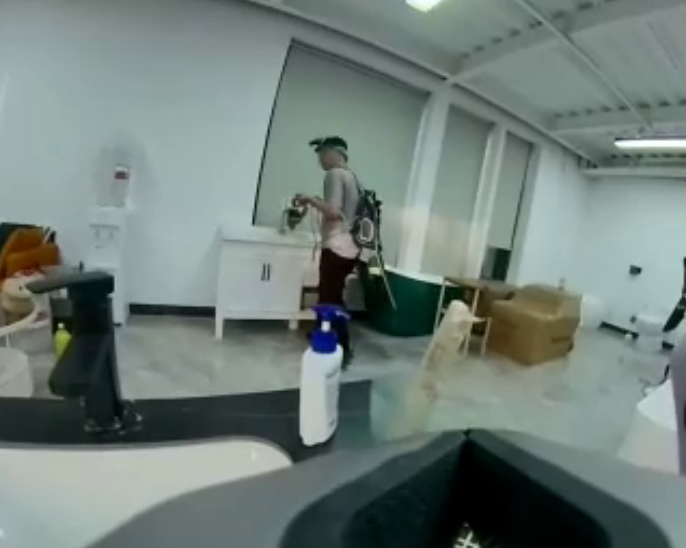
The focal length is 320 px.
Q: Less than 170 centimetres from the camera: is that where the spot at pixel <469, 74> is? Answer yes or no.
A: No.
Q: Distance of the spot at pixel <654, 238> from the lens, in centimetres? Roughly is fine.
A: 299 centimetres.
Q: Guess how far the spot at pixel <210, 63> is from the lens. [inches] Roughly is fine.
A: 98 inches.
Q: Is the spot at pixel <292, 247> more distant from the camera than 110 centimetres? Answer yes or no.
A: Yes.
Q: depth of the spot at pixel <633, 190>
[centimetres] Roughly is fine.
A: 329 centimetres.
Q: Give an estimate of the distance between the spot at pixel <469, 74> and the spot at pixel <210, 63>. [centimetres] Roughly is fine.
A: 235 centimetres.
